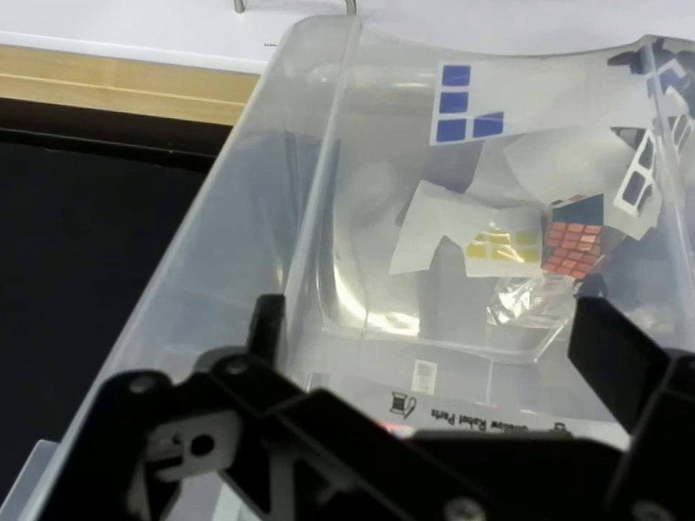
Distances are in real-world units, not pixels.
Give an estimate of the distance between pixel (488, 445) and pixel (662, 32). 507 mm
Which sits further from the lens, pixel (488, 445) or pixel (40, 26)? pixel (40, 26)
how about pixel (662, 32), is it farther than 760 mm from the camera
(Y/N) N
